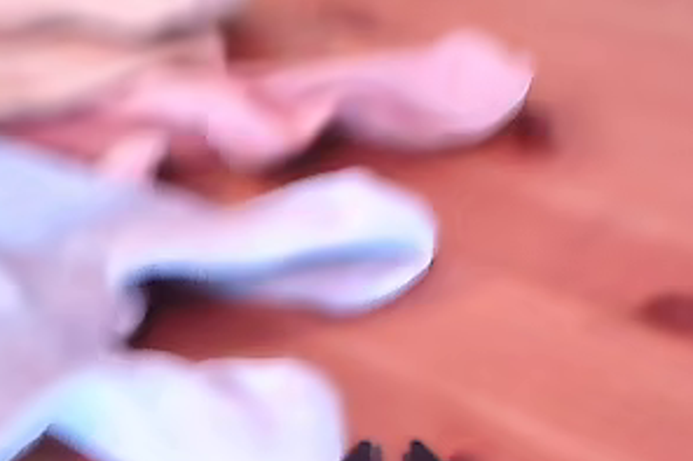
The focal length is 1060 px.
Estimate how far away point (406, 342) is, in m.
0.370
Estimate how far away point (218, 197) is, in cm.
43.5
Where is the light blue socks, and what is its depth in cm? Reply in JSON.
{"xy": [78, 296], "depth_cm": 40.6}
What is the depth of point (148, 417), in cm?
33.1
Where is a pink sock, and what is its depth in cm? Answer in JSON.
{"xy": [361, 97], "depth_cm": 41.5}
